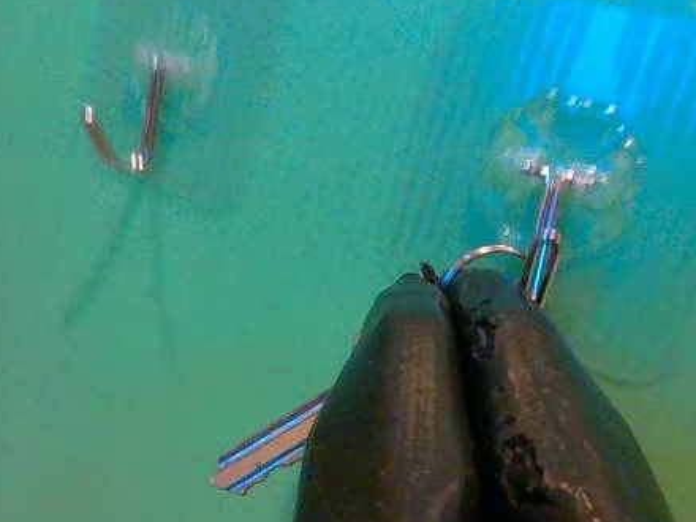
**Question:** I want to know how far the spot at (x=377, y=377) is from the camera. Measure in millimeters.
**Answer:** 70 millimeters.

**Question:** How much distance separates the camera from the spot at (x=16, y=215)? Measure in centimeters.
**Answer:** 21.4 centimeters.

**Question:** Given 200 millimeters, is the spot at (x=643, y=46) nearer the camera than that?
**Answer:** Yes.

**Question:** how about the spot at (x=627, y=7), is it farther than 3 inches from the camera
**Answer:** Yes.

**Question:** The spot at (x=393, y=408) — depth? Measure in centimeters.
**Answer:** 6.6 centimeters.

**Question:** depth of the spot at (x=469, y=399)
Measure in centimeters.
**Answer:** 7.1 centimeters.

